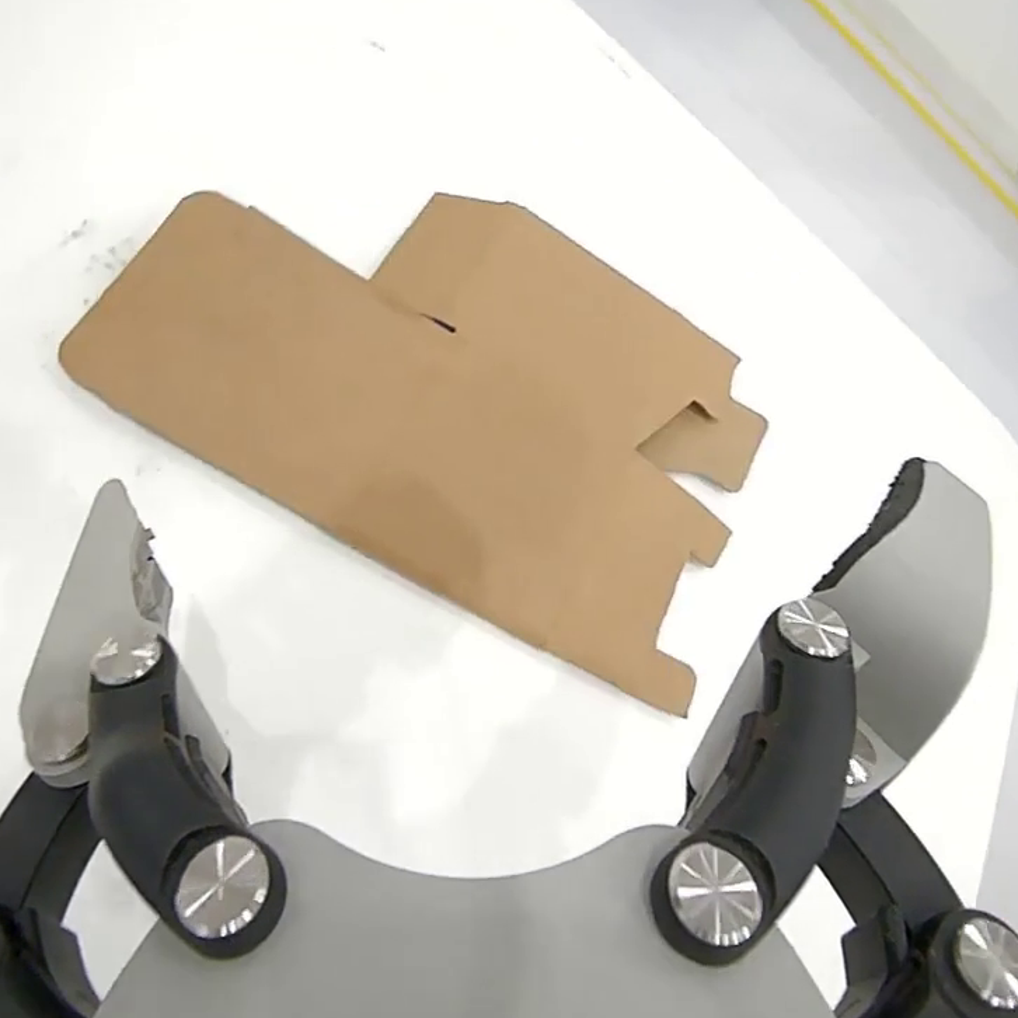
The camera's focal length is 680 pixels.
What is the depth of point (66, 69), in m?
0.24
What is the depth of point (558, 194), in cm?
31.7
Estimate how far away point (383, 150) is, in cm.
28.5
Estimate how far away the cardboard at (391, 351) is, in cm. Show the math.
Actual span ~ 23.4 cm
Edge pixels: (167, 220), (723, 545)
Apparent span = sqrt((723 - 167)**2 + (545 - 220)**2) = 644 px
Depth = focal length * actual span / apparent span = 680 * 23.4 / 644 = 24.7 cm
